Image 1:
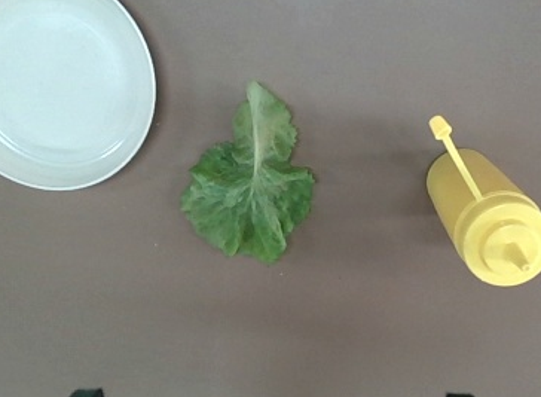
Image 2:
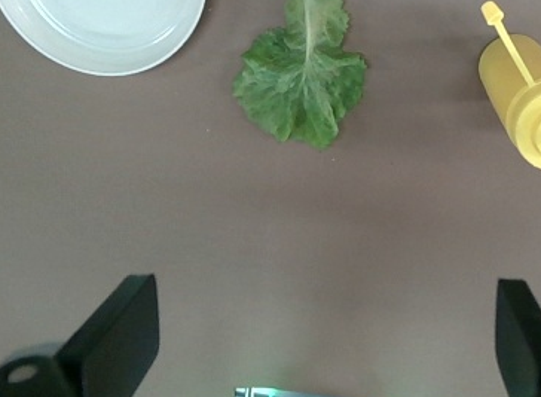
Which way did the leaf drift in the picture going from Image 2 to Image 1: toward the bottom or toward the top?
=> toward the bottom
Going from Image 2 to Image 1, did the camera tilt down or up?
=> up
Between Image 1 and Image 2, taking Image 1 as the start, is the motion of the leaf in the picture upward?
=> yes
